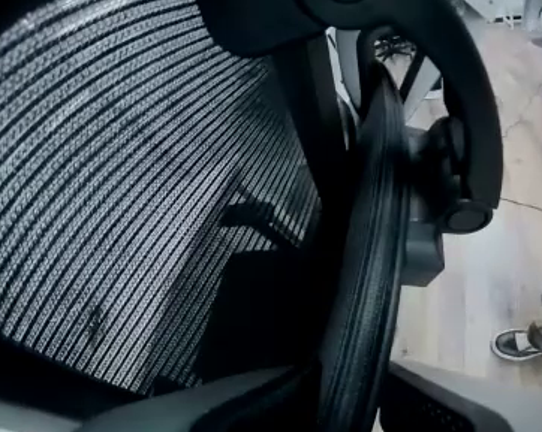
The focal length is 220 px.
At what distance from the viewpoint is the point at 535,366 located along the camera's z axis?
29.0cm

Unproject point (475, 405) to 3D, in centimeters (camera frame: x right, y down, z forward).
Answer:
(5.3, 5.3, 3.1)

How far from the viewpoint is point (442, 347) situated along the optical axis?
558 millimetres

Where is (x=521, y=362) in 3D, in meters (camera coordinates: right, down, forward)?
(0.785, 0.467, 0.333)

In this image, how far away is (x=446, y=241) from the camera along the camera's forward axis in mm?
775

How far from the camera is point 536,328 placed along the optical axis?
1.049 feet

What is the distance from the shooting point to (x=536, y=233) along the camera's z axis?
0.507 meters

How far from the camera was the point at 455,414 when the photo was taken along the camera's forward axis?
0.033 m

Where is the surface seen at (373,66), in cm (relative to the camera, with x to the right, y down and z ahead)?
(7.8, -13.4, 16.9)

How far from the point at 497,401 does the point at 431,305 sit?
0.893m

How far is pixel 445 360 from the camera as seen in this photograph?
0.523 meters

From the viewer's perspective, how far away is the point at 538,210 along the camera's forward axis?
541 mm

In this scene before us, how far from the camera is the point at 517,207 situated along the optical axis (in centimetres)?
62.0

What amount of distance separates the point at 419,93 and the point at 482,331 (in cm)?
85.2
